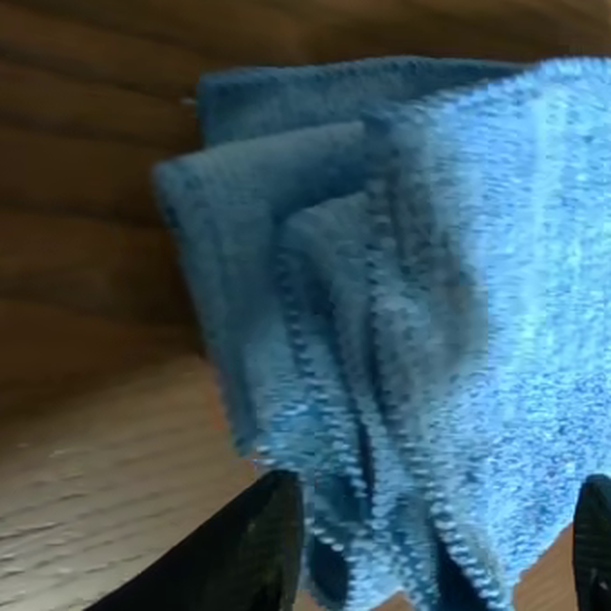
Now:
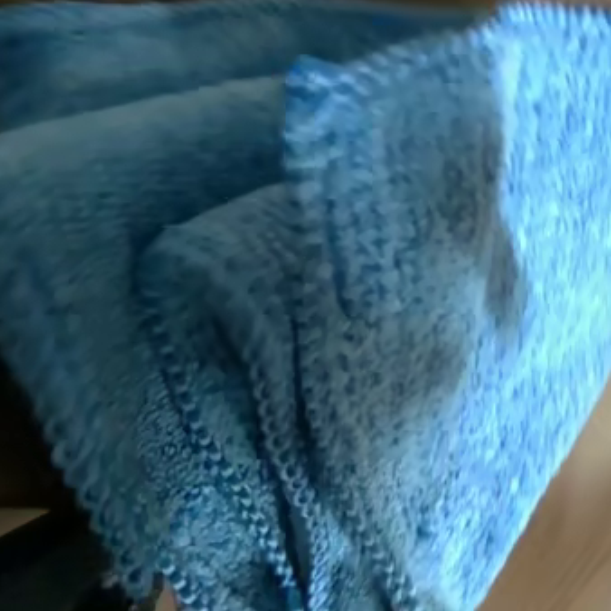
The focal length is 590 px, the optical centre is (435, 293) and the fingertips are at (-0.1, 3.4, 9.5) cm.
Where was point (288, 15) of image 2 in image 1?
[406, 72]
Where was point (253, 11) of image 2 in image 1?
[380, 70]
